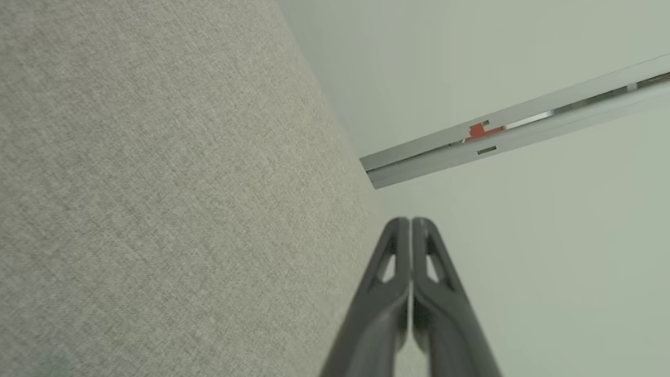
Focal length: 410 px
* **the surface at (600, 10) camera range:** 56.4 centimetres.
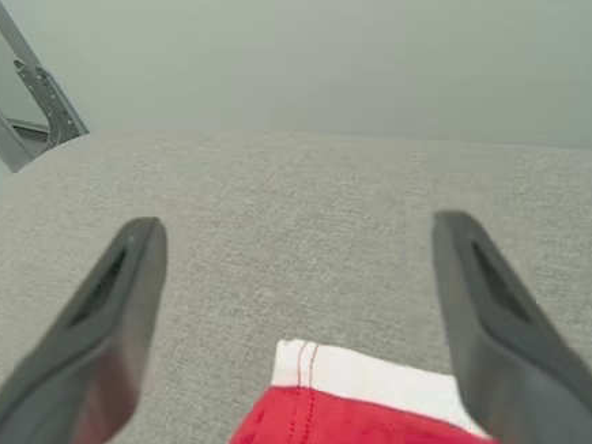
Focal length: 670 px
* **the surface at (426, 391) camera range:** 23.5 centimetres.
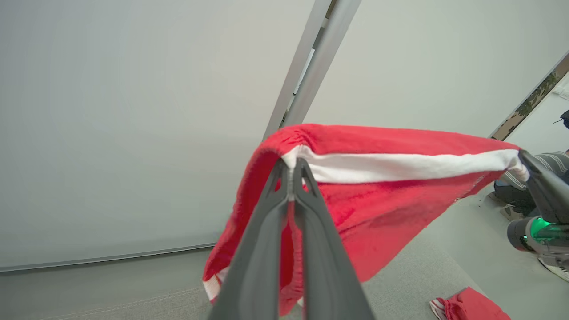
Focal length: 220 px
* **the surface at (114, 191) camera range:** 43.9 centimetres.
